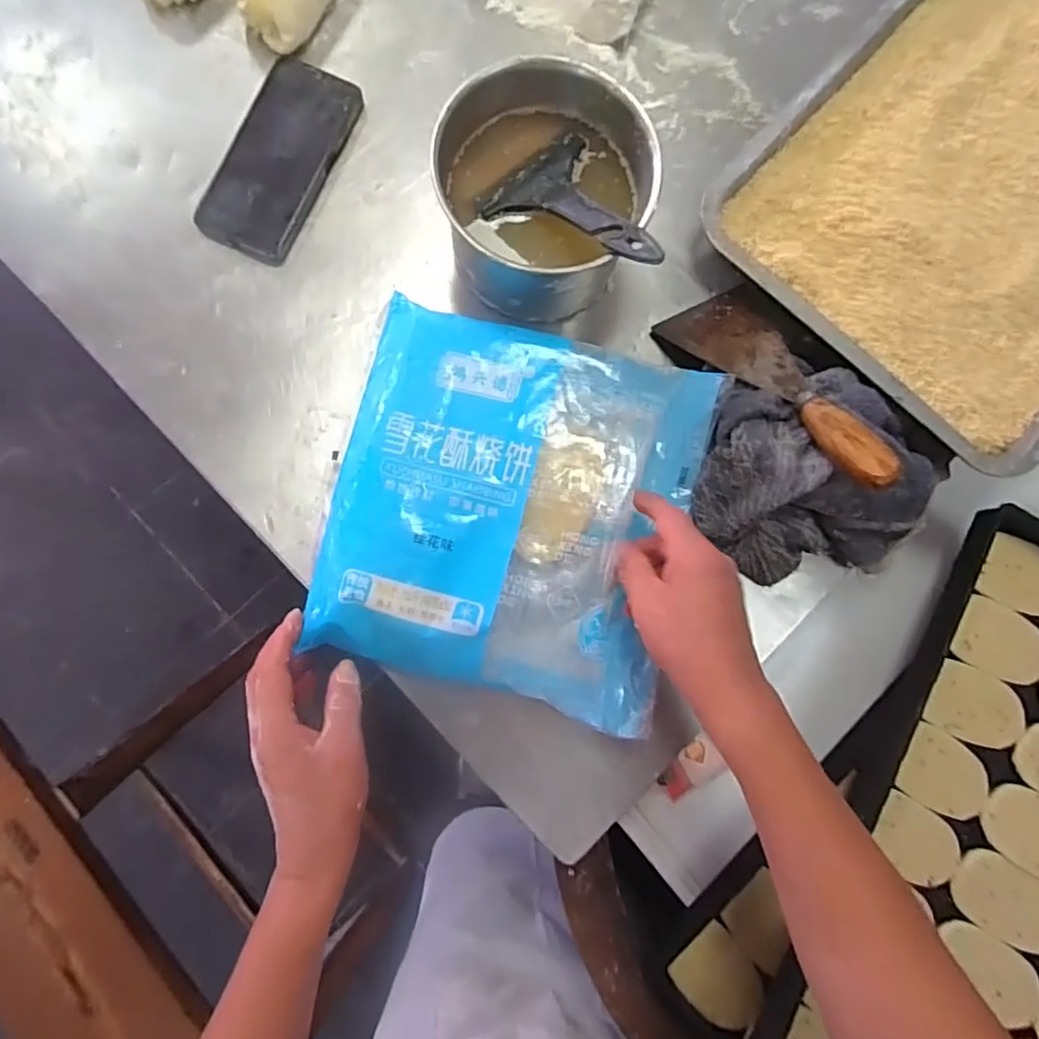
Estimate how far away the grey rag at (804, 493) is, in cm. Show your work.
Edges: (699, 477), (939, 477)
Real span across the view ≈ 18.3 cm
Span in pixels = 939 - 699 = 240 px
Focal length ≈ 620 px
Depth = focal length · real span / span in pixels = 620 · 18.3 / 240 = 47.3 cm
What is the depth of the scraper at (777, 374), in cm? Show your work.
Edges: (683, 311), (900, 471)
Real span across the view ≈ 20.6 cm
Span in pixels = √((900 - 683)² + (471 - 311)²) = 270 px
Depth = focal length · real span / span in pixels = 620 · 20.6 / 270 = 47.3 cm
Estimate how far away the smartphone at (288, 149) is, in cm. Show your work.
Edges: (326, 71), (233, 248)
Real span across the view ≈ 16.5 cm
Span in pixels = √((326 - 233)² + (248 - 71)²) = 200 px
Depth = focal length · real span / span in pixels = 620 · 16.5 / 200 = 51.1 cm
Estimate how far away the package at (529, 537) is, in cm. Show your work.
Edges: (560, 337), (471, 685)
Real span across the view ≈ 27.1 cm
Span in pixels = √((560 - 471)² + (685 - 337)²) = 359 px
Depth = focal length · real span / span in pixels = 620 · 27.1 / 359 = 46.8 cm
